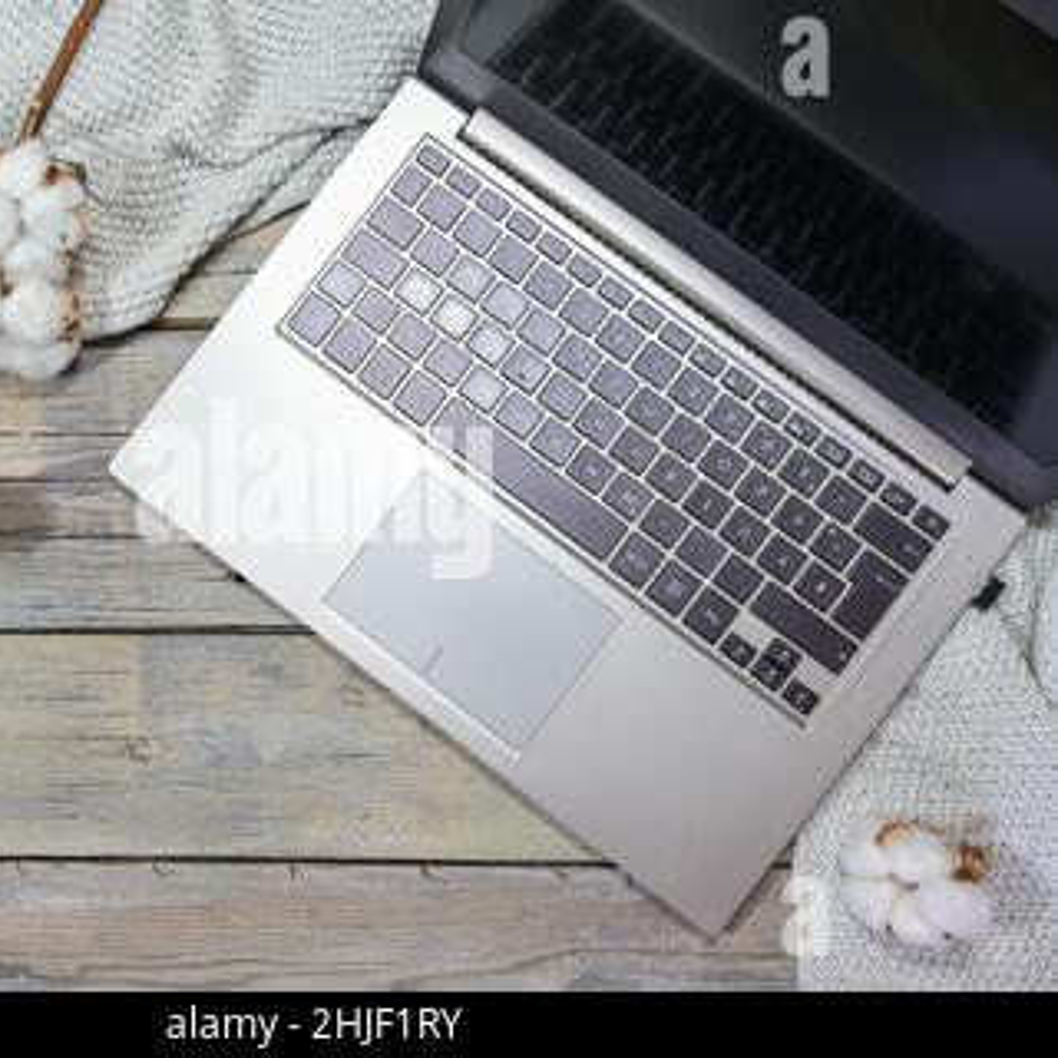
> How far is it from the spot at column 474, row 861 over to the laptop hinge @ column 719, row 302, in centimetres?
That's roughly 26.4 centimeters.
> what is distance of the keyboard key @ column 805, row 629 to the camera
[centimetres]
I'd say 106.5 centimeters.
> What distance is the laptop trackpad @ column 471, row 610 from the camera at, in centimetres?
107.7 centimeters from the camera.
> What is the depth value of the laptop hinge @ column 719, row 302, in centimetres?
It's roughly 108.3 centimeters from the lens.
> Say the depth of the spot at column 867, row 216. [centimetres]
It's about 99.3 centimeters away.
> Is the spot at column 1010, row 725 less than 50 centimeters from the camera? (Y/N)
N
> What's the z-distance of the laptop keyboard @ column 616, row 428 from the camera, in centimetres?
The camera is 107.4 centimeters from the laptop keyboard @ column 616, row 428.
